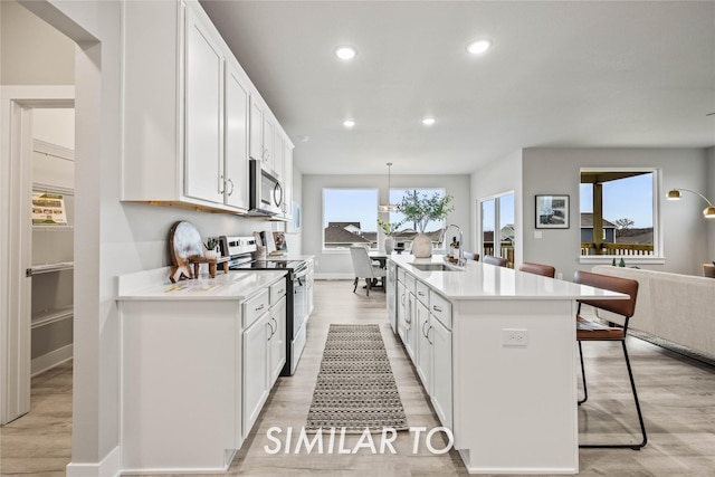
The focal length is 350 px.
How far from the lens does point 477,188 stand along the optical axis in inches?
320

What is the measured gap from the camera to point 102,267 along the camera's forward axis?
5.09ft

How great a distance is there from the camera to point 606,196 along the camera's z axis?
21.3 ft

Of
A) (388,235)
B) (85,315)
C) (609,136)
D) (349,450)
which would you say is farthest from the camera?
(388,235)

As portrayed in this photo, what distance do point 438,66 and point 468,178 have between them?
594cm

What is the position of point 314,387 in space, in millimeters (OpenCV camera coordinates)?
(-310, 1069, 2553)

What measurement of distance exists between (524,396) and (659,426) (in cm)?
110

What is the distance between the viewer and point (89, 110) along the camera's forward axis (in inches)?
60.6

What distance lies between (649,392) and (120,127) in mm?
3618

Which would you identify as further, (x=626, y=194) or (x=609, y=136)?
(x=626, y=194)

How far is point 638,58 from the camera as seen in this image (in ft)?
9.61

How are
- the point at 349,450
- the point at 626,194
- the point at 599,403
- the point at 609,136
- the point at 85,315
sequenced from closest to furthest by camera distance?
1. the point at 85,315
2. the point at 349,450
3. the point at 599,403
4. the point at 609,136
5. the point at 626,194

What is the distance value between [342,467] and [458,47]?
2.87 meters

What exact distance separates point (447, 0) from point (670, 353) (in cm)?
360

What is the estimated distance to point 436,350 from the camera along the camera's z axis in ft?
6.49

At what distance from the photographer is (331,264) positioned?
849cm

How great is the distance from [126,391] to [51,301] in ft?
6.39

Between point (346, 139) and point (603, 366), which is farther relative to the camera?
point (346, 139)

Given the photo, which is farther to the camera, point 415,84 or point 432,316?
point 415,84

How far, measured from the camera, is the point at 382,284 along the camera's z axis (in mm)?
6934

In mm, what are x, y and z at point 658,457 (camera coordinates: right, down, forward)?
(1492, 1085, 1758)

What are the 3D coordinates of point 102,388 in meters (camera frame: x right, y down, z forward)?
(-1.11, 0.65, 1.55)

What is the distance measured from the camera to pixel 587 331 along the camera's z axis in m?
1.88
